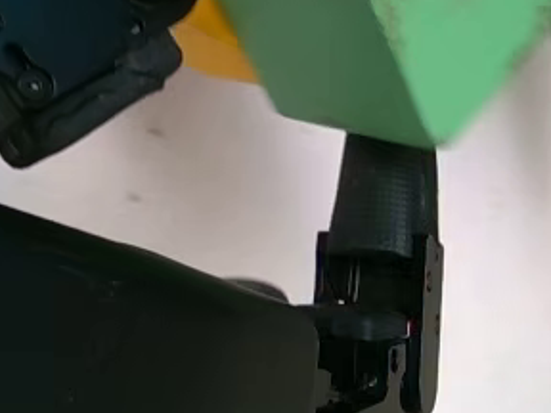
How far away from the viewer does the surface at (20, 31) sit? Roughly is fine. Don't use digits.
three inches
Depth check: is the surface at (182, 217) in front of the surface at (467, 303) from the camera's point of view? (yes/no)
yes
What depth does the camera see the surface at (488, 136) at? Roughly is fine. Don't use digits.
sixteen inches
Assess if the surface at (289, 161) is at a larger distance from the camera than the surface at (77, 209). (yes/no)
yes
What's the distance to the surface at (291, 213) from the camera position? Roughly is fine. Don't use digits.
thirteen inches
